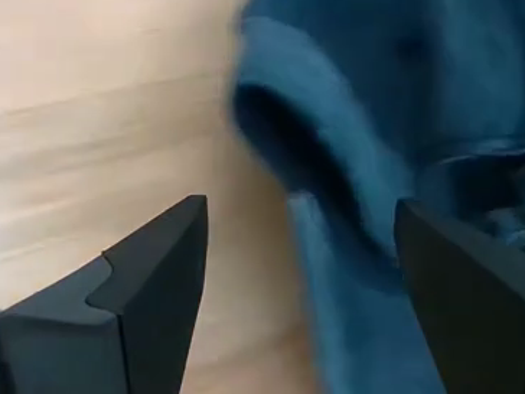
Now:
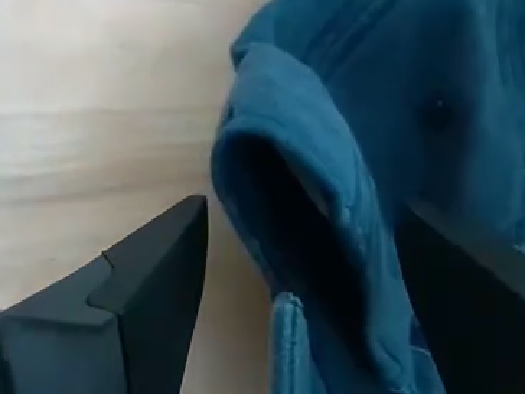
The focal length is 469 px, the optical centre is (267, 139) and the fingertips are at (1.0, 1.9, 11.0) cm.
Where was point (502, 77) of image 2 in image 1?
[462, 5]
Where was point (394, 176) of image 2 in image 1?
[384, 101]
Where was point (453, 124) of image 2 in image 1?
[428, 52]
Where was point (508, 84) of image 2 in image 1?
[467, 11]
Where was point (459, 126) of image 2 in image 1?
[432, 53]
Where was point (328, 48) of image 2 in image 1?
[317, 5]
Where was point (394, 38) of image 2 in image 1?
out of view
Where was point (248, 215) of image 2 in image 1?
[258, 143]
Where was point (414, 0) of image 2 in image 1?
out of view
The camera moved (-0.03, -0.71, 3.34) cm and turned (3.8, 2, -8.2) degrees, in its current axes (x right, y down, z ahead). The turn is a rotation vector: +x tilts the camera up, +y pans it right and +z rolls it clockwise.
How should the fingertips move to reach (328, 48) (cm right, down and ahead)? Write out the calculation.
Match in image 1: (317, 5)
Lens distortion: small
Corrected for the turn = (317, 5) rotated by (-3.8, -2, 8.2) degrees = (316, 46)
Parallax in x = 316 - 328 = -12 px
Pixels from centre = 316 - 267 = 49 px
Depth = (focal length · move right - pixels from centre · move ahead) / parallax = (469 · (-0.03) - 49 · 3.34) / (-12) = (-14.07 - 163.66) / (-12) = -177.73 / (-12) = 14.8 cm
Right of the camera = (x - centre x) · depth / focal length = (328 - 267) · 14.8 / 469 = 1.9 cm
Down from the camera = (y - centre y) · depth / focal length = (48 - 139) · 14.8 / 469 = -2.9 cm
Offset = (right, down, depth) - fingertips = (1.9, -2.9, 14.8) - (1.0, 1.9, 11.0) = (0.9, -4.8, 3.8) cm
Is that point where the fingertips would close? no
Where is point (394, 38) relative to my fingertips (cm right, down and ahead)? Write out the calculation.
Match in image 1: out of view, so can't triangulate
Depth ≈ 15.5 cm
Right of the camera = (x - centre x) · depth / focal length = (394 - 267) · 15.5 / 469 = 4.2 cm
Down from the camera = (y - centre y) · depth / focal length = (38 - 139) · 15.5 / 469 = -3.3 cm
Offset = (right, down, depth) - fingertips = (4.2, -3.3, 15.5) - (1.0, 1.9, 11.0) = (3.2, -5.2, 4.5) cm
Is that point where the fingertips would close? no
